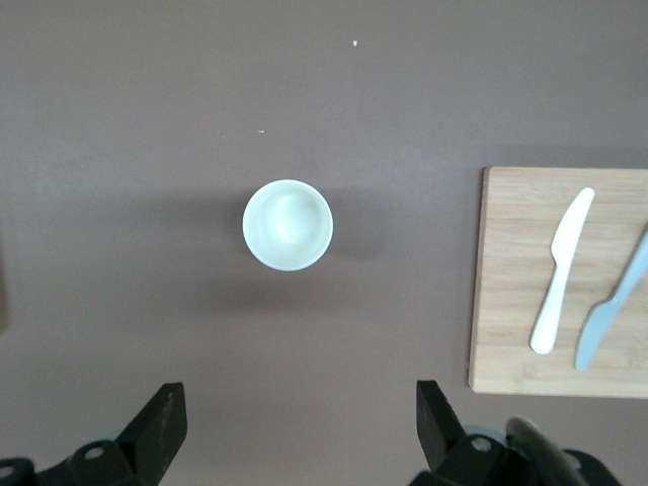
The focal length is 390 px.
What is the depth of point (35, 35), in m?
0.392
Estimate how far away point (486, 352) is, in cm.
41.0
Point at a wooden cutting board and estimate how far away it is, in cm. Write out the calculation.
Pixel: (506, 293)
Opposite edges: (557, 394), (562, 168)
Span in the image = √((562 - 557)² + (394 - 168)²) = 226 px
Physical span ≈ 23.8 cm
Depth = focal length · physical span / span in the image = 390 · 23.8 / 226 = 41.1 cm
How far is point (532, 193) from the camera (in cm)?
38.6
